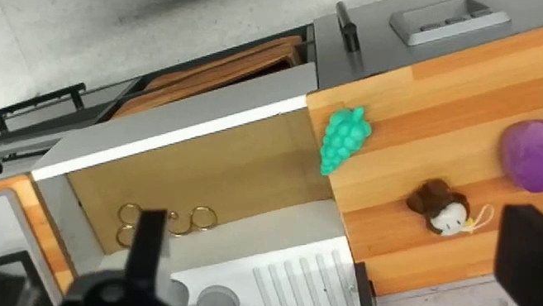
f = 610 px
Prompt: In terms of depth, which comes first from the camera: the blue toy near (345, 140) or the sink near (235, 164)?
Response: The blue toy.

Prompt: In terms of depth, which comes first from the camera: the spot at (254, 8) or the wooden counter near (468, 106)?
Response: The wooden counter near (468, 106).

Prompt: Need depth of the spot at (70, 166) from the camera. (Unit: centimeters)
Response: 69.8 centimeters.

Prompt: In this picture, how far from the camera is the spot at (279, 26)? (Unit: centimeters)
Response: 118.2 centimeters.

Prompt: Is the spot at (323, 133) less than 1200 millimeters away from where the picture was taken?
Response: Yes.

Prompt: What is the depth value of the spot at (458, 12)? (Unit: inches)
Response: 30.0 inches.

